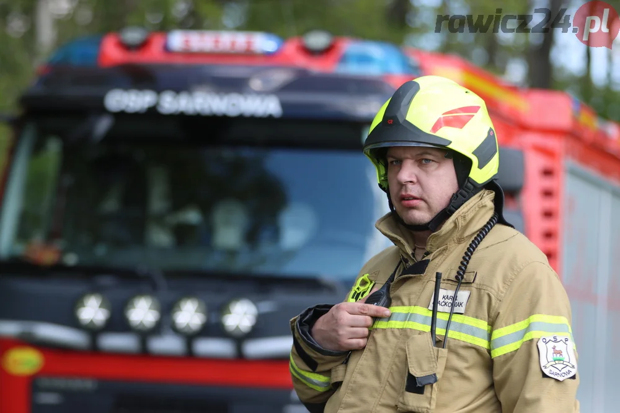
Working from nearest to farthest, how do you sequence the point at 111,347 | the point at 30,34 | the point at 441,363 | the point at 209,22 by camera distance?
the point at 441,363, the point at 111,347, the point at 209,22, the point at 30,34

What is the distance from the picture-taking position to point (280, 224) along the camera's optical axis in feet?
33.4

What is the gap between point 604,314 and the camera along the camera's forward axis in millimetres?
13664

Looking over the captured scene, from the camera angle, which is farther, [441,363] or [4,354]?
[4,354]

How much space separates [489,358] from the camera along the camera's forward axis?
470cm

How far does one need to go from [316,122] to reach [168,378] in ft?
5.40

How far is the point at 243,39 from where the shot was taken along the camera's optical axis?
11.1 m

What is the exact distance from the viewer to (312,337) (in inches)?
217

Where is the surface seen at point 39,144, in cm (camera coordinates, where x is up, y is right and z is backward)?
(35, -152, -1055)

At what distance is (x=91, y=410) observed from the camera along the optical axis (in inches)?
381

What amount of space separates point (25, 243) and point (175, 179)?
916 millimetres

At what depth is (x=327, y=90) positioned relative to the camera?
10117 mm

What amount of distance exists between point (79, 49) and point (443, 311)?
6.75m

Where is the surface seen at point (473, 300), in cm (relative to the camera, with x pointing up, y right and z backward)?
(-24, 42, -478)

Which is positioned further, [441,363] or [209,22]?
[209,22]

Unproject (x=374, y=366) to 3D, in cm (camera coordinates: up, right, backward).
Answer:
(-42, 17, -497)

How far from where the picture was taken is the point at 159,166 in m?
10.8

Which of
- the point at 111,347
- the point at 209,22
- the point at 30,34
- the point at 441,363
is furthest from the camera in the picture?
the point at 30,34

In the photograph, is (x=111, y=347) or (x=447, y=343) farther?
(x=111, y=347)

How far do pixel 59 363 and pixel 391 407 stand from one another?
513 cm

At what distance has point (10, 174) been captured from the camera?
416 inches

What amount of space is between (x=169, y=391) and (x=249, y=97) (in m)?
1.68

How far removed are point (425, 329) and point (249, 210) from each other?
554cm
